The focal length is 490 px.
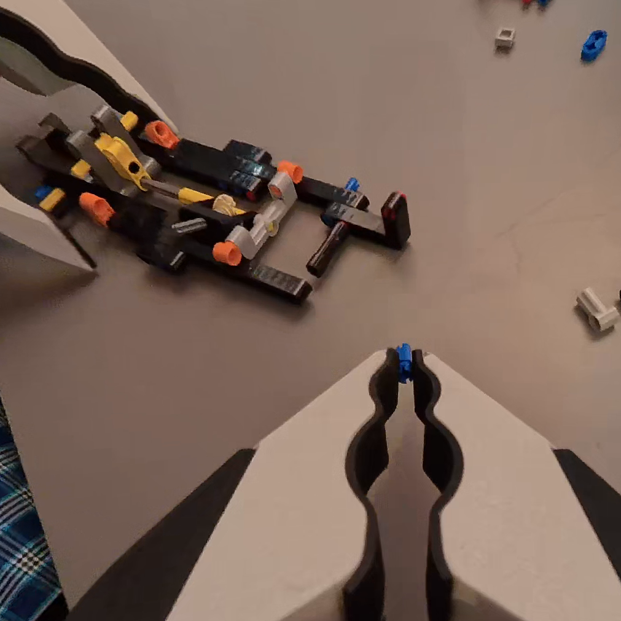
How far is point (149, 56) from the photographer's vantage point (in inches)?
12.83

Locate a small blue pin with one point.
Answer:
(403,360)

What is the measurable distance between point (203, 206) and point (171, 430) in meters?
0.097

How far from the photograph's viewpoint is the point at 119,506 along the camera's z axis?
0.190m

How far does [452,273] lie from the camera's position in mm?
198

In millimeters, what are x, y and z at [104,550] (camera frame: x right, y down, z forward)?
(-73, 88, 182)

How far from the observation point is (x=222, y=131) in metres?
0.278

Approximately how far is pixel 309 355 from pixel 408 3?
0.205m

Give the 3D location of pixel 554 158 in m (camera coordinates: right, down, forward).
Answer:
(0.106, -0.064, 0.211)

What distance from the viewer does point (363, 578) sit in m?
0.064

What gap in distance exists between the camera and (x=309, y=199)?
234 mm

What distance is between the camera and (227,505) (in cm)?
8.1

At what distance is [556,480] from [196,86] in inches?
11.10

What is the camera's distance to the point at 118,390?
21.7cm
